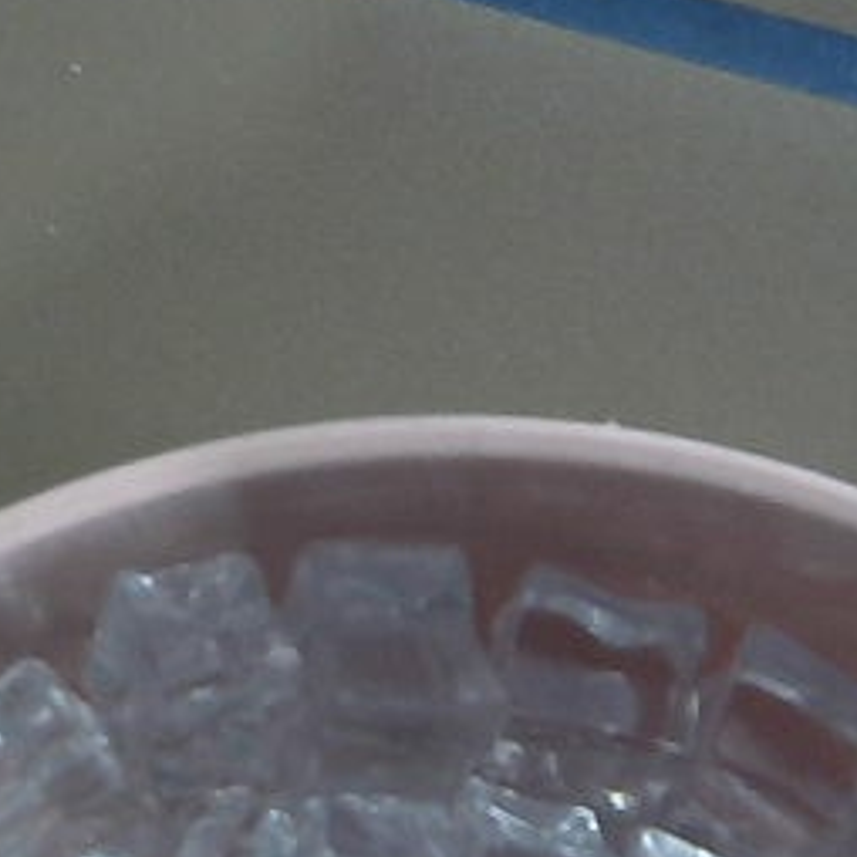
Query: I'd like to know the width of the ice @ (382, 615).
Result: 2.1 cm
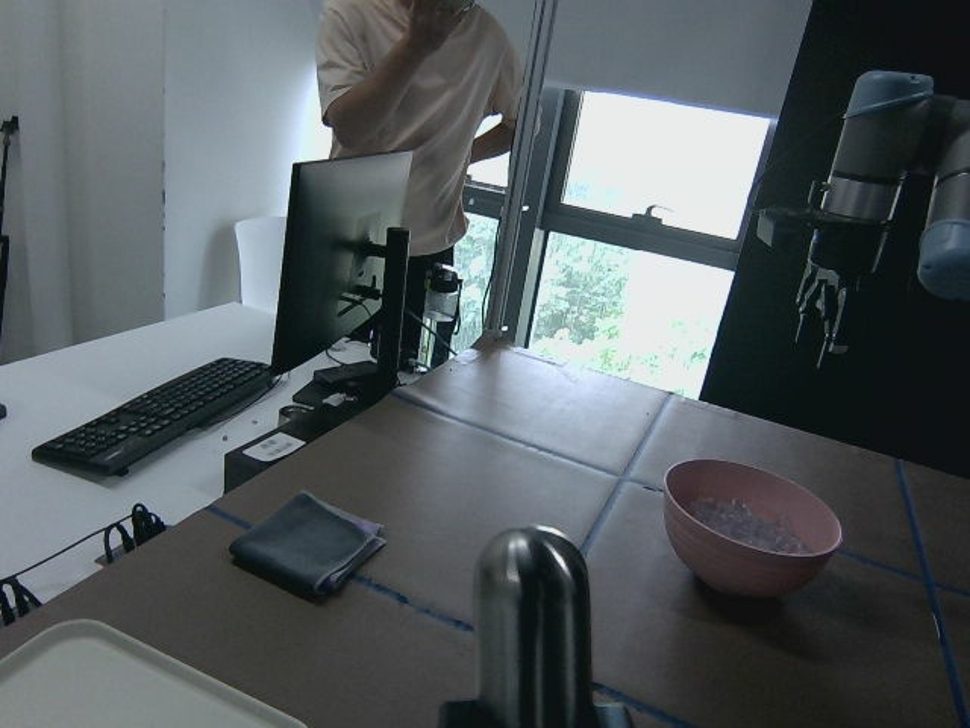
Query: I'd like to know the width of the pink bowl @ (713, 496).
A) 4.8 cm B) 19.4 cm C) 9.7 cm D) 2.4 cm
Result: B)
